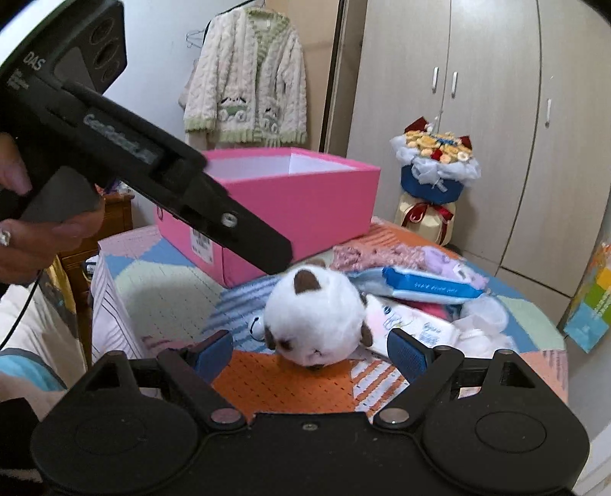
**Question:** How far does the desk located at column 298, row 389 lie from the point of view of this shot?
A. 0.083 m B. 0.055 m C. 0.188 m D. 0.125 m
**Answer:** C

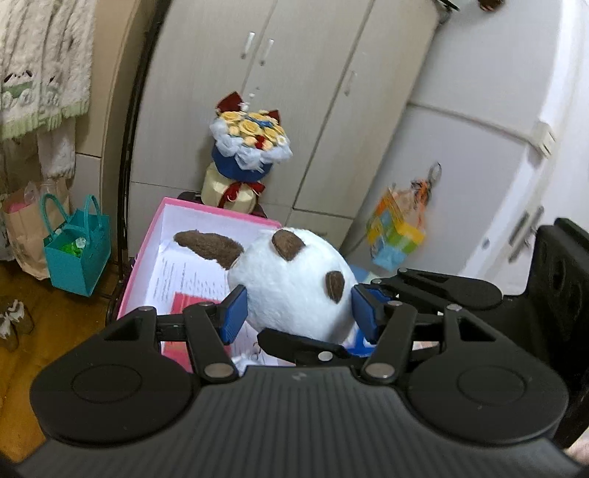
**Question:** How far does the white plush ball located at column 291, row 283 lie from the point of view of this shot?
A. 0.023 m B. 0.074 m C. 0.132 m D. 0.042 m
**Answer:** C

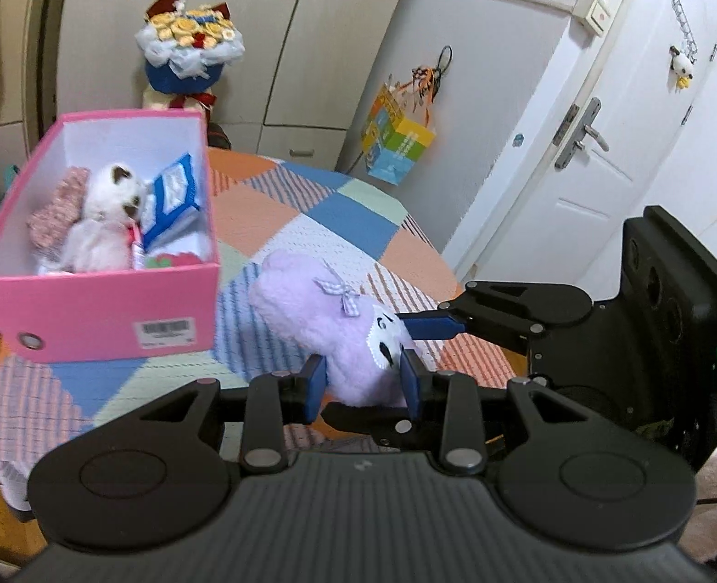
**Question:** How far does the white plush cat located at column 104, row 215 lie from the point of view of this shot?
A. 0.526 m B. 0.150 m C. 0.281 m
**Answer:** C

